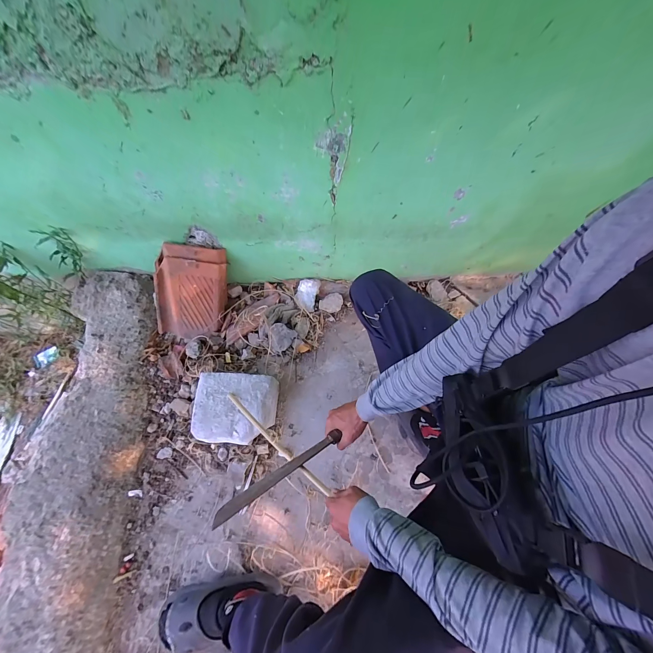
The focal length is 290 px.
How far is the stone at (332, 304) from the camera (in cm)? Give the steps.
Edges: (318, 303), (343, 303)
True size ≈ 8.8 cm
Apparent size = 343 − 318 = 25 px
Distance from the camera = focal length × true size ÷ apparent size = 290 × 8.8 ÷ 25 = 102.1 cm
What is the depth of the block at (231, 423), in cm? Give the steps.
Edges: (192, 408), (277, 408)
True size ≈ 25.8 cm
Apparent size = 277 − 192 = 85 px
Distance from the camera = focal length × true size ÷ apparent size = 290 × 25.8 ÷ 85 = 88.0 cm
